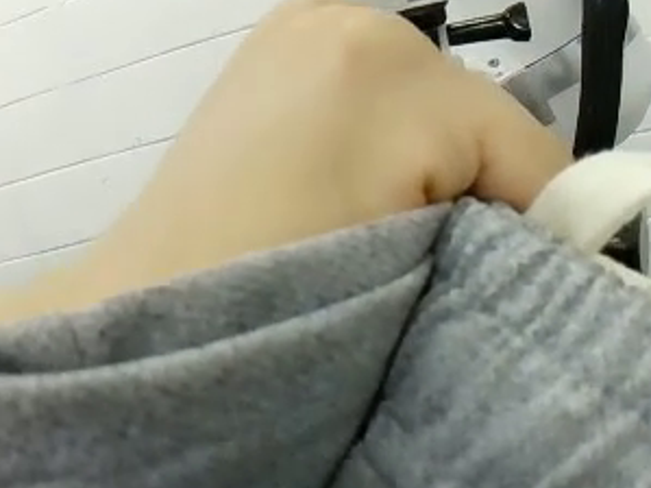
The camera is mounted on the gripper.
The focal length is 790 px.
sensor-to-point <72, 25> distance ... 174 cm
true distance point <77, 88> to point <38, 236> ... 39 cm
camera depth of point <44, 59> ... 177 cm
camera-to-point <207, 22> distance ... 170 cm
point <77, 88> depth ... 178 cm
point-to-point distance point <207, 22>–point <72, 25> ... 33 cm
